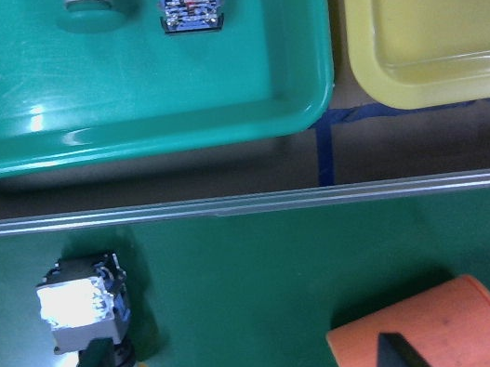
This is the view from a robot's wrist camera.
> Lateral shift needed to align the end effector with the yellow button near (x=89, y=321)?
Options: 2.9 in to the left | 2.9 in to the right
2.9 in to the left
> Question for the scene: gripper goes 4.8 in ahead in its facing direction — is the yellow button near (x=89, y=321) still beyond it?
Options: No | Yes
No
